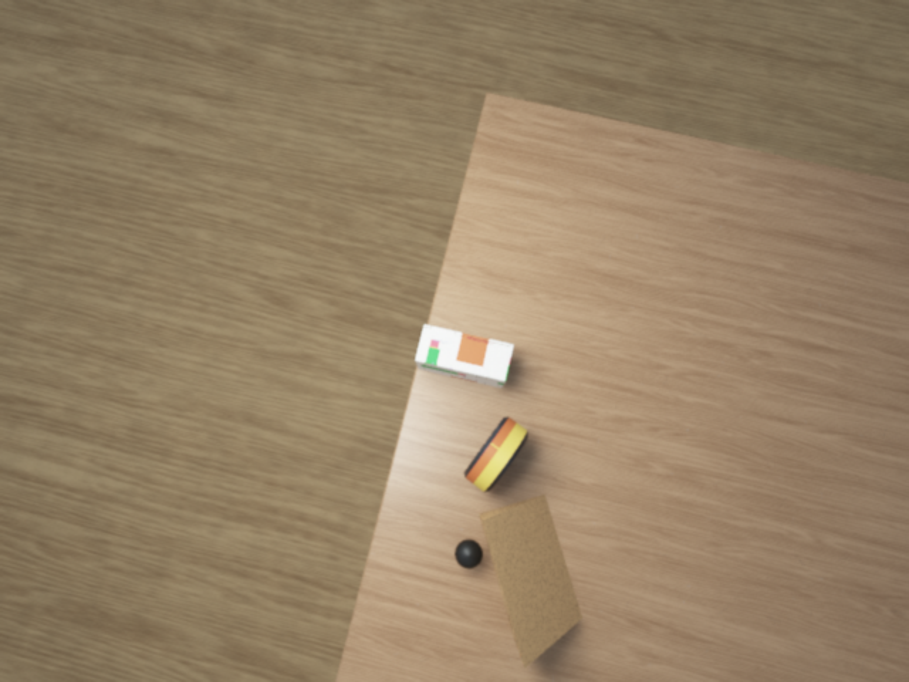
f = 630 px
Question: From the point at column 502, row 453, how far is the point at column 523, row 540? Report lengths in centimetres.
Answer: 10 cm.

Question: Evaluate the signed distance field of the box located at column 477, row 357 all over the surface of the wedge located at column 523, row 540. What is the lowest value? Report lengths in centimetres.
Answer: 14 cm.

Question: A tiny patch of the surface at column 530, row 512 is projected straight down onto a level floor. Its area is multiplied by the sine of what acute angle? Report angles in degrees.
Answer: 36 deg.

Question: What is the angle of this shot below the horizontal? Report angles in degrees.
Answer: 78 deg.

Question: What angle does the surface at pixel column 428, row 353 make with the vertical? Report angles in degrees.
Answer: 90 deg.

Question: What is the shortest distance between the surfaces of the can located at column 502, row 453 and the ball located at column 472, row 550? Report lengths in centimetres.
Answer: 6 cm.

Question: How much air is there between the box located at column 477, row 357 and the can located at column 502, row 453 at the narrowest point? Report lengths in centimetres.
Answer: 4 cm.

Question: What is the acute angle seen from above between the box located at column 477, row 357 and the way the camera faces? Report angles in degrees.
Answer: 77 deg.

